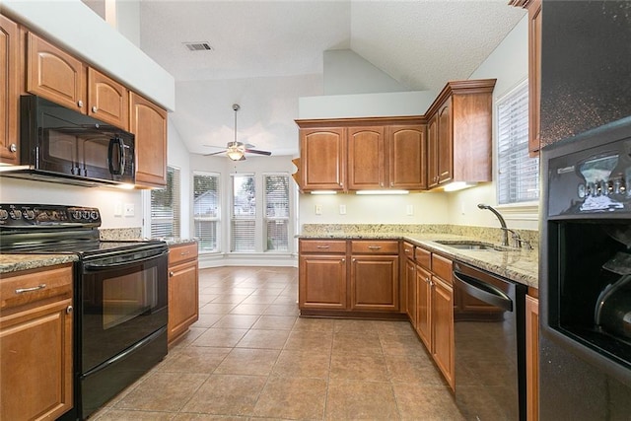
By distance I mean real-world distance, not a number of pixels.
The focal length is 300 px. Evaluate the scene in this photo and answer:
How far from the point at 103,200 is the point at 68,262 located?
3.71ft

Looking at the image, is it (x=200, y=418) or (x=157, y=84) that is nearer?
(x=200, y=418)

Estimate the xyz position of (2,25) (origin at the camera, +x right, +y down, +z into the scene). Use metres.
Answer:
(-1.62, -0.96, 1.55)

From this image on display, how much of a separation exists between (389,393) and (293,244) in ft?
16.4

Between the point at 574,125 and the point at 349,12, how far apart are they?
10.9ft

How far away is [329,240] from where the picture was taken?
3.28 meters

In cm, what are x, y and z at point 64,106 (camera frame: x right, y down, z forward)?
(-156, -64, 185)

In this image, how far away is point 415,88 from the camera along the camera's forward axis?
3783mm

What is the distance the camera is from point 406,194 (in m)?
3.78

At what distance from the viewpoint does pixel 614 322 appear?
2.05ft

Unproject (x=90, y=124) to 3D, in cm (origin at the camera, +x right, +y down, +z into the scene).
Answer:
(-151, -58, 200)

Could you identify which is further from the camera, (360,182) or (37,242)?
(360,182)

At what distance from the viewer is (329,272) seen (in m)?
3.29

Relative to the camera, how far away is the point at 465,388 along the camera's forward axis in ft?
4.96

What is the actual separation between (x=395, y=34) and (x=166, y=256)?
10.1 feet

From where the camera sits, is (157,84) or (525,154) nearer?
(525,154)

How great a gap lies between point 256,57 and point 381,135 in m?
2.19

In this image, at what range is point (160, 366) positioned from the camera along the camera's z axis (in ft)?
7.34

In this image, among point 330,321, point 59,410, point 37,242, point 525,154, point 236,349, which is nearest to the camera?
point 59,410

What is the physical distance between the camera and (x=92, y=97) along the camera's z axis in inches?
82.5

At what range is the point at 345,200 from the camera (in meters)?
3.83

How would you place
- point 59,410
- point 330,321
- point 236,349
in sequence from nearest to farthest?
point 59,410 < point 236,349 < point 330,321

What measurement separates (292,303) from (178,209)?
3496 millimetres
